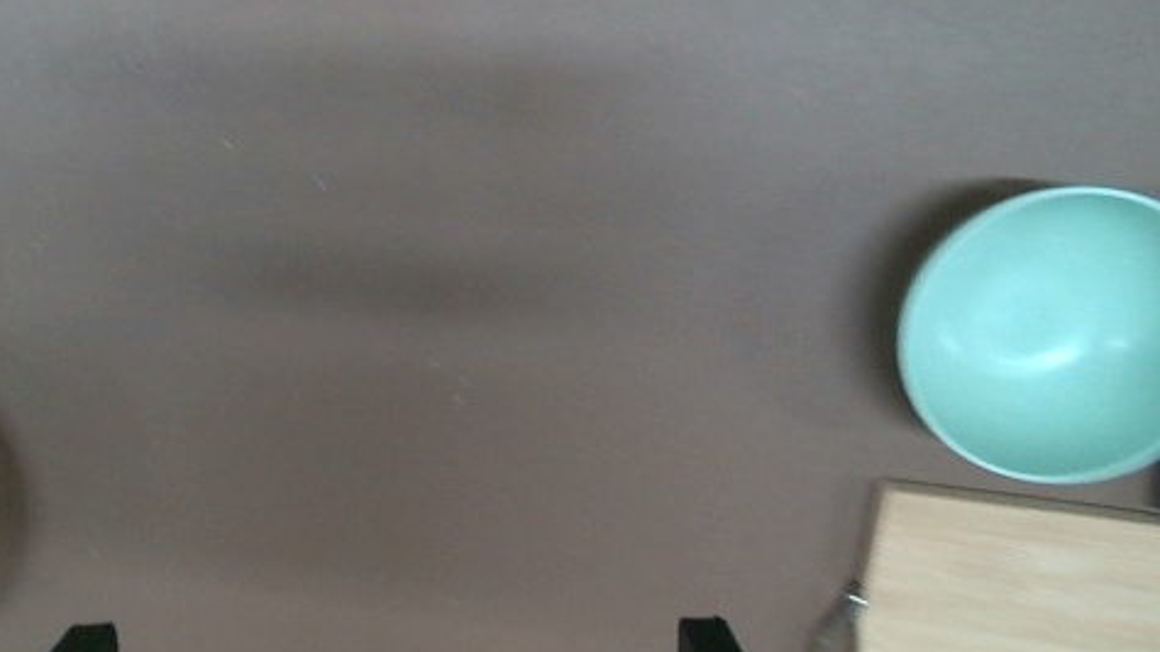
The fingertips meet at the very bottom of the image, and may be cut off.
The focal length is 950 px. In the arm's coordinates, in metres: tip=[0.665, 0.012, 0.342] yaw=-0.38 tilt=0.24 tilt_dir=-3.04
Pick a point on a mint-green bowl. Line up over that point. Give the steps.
Mint-green bowl: pixel (1065, 333)
Spot straight below the gripper: (578, 258)
Offset right in the picture ≈ 0.231 m
Offset up in the picture ≈ -0.027 m
Picture right, in the arm's axes = (cos(yaw), sin(yaw)) = (cos(-0.38), sin(-0.38)) = (0.929, -0.371)
Picture up, in the arm's axes = (-sin(yaw), cos(yaw)) = (0.371, 0.929)
Move = offset right × picture right + offset up × picture up = 0.231 × (0.929, -0.371) + (-0.027) × (0.371, 0.929) = (0.205, -0.111) m
Goal = tip + move = (0.665, 0.012) + (0.205, -0.111) = (0.870, -0.099) m
Length of the move = √(0.205² + (-0.111)²) = 0.233 m
Already lined up (within 0.02 m)? 0.233 ≥ 0.02, so no
